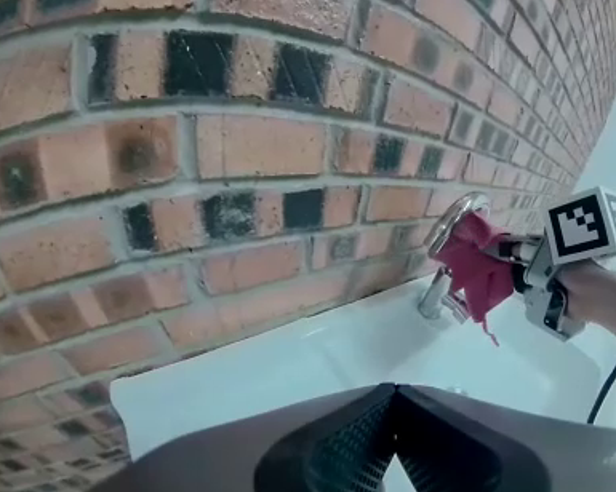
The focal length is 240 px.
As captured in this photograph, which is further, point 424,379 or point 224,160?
point 424,379

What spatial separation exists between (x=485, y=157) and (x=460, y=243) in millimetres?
187

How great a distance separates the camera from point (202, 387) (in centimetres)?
26.4

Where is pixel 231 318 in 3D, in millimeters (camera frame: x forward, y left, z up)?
(282, 91, -81)

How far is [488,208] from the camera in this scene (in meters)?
0.26

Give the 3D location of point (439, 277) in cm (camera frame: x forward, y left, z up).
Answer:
(36.5, -22.0, -5.1)

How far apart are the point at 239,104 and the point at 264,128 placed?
0.03 metres

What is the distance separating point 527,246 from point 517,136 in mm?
317

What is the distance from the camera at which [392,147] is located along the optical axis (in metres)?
0.26

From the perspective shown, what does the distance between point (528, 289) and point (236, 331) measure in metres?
0.36

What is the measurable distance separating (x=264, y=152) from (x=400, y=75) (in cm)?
15.5

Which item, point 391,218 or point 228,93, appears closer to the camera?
point 228,93

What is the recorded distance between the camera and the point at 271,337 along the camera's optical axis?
0.32m

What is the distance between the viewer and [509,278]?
0.23 m

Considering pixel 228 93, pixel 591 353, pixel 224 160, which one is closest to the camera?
pixel 228 93

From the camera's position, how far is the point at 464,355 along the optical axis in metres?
0.34

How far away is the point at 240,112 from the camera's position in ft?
0.60

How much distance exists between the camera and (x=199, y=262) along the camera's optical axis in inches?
9.20

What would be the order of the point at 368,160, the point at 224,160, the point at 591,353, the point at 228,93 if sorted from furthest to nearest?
the point at 591,353 > the point at 368,160 > the point at 224,160 > the point at 228,93

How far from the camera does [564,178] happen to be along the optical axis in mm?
620

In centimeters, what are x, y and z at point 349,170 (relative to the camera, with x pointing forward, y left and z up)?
(25.2, -4.1, 8.1)

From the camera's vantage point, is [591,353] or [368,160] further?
[591,353]

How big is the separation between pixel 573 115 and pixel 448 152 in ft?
2.09
